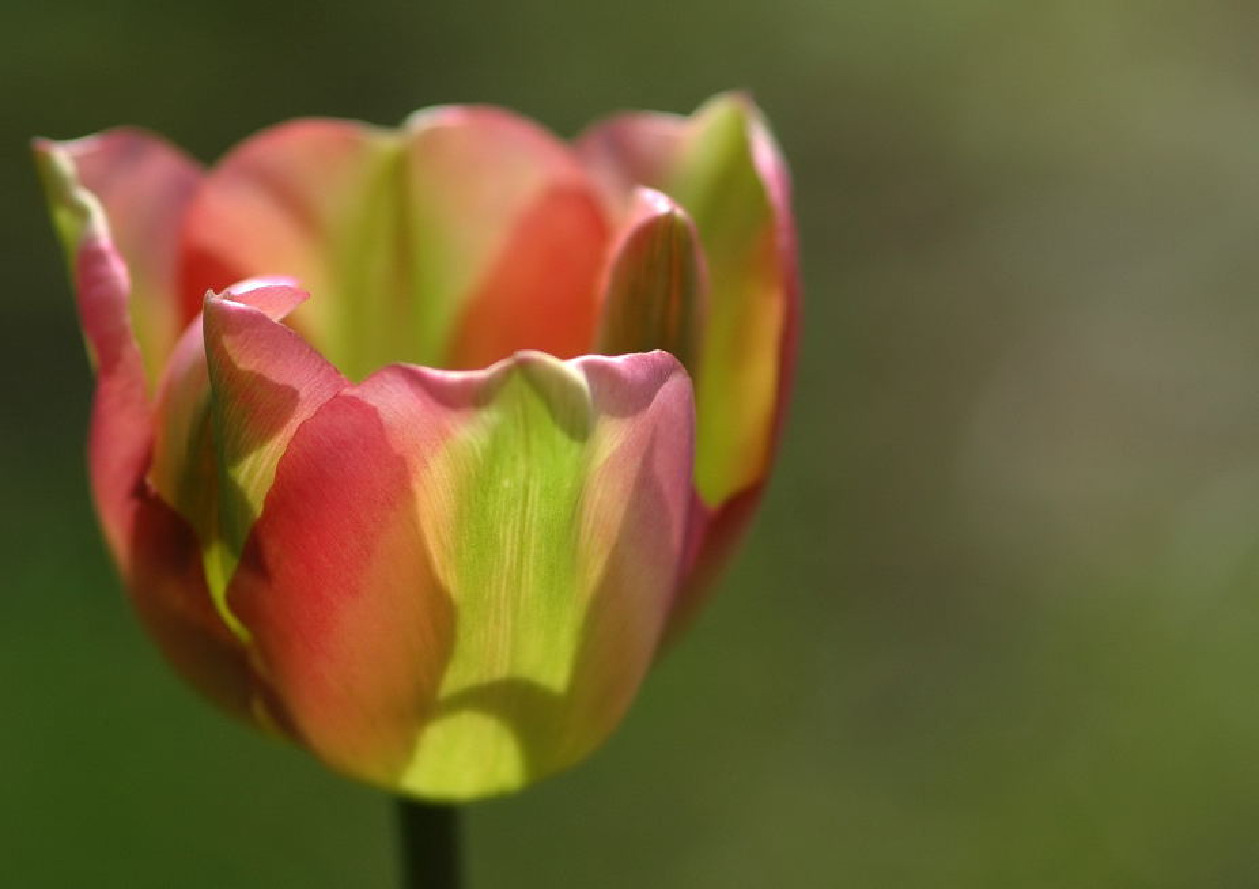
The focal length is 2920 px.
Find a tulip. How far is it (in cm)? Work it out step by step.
Pixel: (433, 416)
Opposite edges: (95, 492), (791, 329)
Apparent size = sqrt((791 - 95)^2 + (492 - 329)^2) = 715 px
Physical size: about 6.0 cm
Distance from the camera = focal length * physical size / apparent size = 2920 * 6.0 / 715 = 24.5 cm
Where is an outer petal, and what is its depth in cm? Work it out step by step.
Pixel: (129, 446)
Opposite edges: (52, 144), (231, 711)
Apparent size = sqrt((231 - 52)^2 + (711 - 144)^2) = 595 px
Physical size: about 5.0 cm
Distance from the camera = focal length * physical size / apparent size = 2920 * 5.0 / 595 = 24.5 cm
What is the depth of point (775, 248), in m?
0.266
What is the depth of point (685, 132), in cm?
29.0
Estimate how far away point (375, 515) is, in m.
0.237
